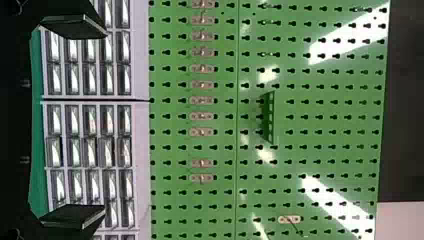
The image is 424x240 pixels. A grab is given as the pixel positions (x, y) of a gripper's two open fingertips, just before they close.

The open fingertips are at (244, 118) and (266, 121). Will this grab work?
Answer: No

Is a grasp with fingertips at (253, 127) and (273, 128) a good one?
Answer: No

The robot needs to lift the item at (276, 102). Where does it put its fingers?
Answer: [[262, 118], [282, 116]]

